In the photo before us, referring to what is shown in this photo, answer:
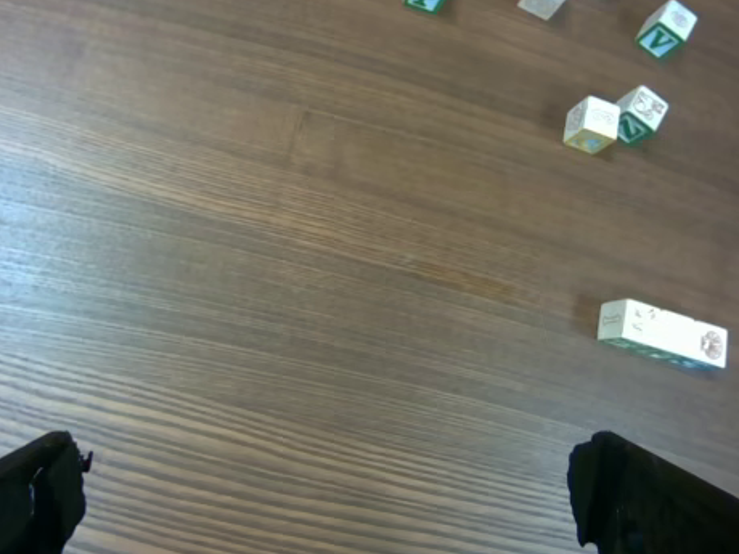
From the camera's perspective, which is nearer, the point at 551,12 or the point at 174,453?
the point at 174,453

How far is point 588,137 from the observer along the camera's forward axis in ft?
1.418

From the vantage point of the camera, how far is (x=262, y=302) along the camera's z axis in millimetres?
355

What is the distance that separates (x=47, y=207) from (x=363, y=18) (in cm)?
28.0

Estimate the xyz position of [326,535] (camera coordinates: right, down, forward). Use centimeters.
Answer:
(-2.8, 16.7, 33.6)

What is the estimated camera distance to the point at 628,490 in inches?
3.33

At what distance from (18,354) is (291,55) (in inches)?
11.20

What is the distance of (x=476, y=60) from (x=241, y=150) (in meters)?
0.214

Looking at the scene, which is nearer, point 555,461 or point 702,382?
point 555,461

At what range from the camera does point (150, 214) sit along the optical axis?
0.347 m

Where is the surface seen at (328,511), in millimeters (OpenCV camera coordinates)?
(-27, 153, 339)

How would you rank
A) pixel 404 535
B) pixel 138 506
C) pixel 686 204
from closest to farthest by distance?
pixel 138 506, pixel 404 535, pixel 686 204

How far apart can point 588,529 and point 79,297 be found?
324 millimetres

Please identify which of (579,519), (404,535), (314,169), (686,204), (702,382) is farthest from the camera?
(686,204)

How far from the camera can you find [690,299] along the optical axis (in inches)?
17.58

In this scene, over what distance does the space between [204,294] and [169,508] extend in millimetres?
136

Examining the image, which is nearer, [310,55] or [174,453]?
[174,453]

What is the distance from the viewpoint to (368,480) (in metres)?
0.350

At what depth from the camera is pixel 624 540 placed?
0.285 feet

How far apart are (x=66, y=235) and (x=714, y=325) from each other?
0.503 metres

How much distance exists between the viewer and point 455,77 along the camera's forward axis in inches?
17.00

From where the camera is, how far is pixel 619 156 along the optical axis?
45.8cm

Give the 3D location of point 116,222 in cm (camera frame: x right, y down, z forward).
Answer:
(-17.1, -3.7, 34.0)
